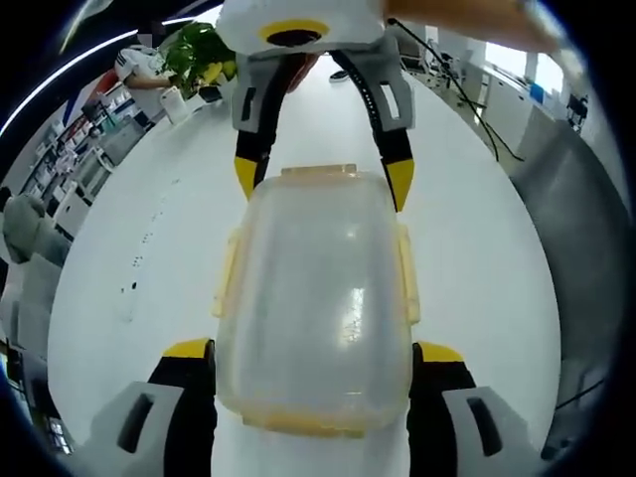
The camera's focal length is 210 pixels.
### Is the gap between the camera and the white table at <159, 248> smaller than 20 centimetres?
no

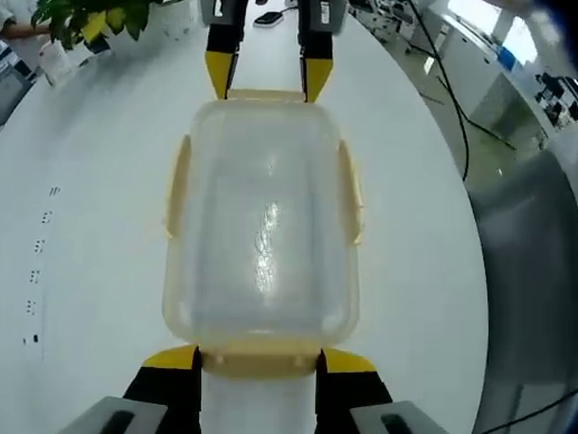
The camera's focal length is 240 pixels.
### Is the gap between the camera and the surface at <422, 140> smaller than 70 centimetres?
yes

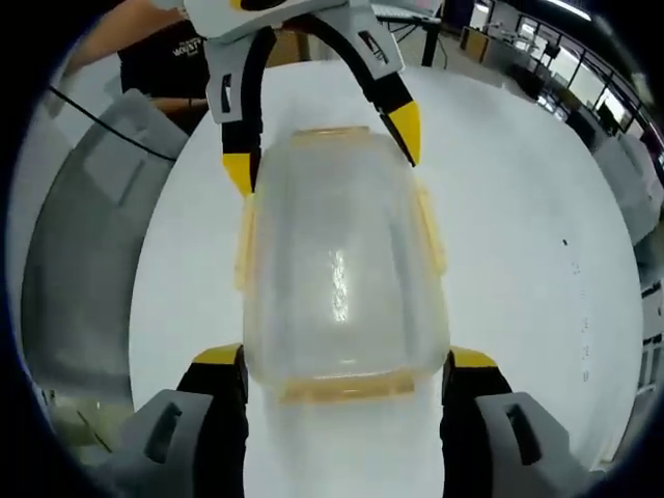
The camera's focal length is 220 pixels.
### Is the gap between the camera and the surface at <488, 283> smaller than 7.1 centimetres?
no

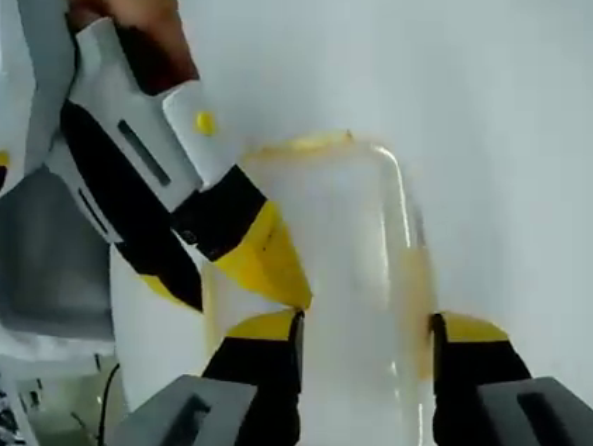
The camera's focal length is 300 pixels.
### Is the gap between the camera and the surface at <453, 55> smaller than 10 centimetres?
no

